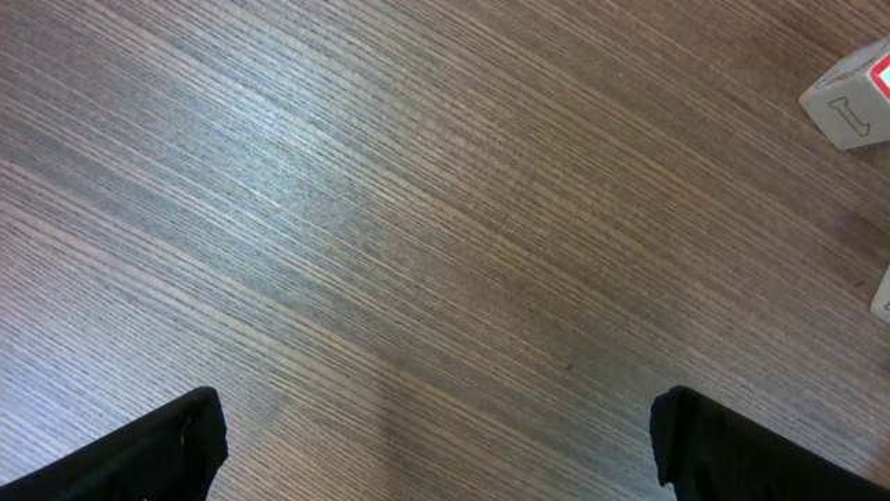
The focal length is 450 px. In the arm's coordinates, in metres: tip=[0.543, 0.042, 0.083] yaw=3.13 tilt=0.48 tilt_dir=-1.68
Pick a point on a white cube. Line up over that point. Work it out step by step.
White cube: pixel (844, 102)
Where the gripper would land: (432, 336)
Offset right in the image ≈ 0.161 m
Offset up in the image ≈ 0.096 m
Image right, in the arm's axes = (cos(yaw), sin(yaw)) = (cos(3.13), sin(3.13)) = (-1.000, 0.012)
Image up, in the arm's axes = (-sin(yaw), cos(yaw)) = (-0.012, -1.000)
Move = offset right × image right + offset up × image up = 0.161 × (-1.000, 0.012) + 0.096 × (-0.012, -1.000) = (-0.162, -0.094) m
Goal = tip + move = (0.543, 0.042) + (-0.162, -0.094) = (0.381, -0.052) m
Distance to move = √((-0.162)² + (-0.094)²) = 0.187 m
Already lined up (within 0.02 m)? 0.187 ≥ 0.02, so no
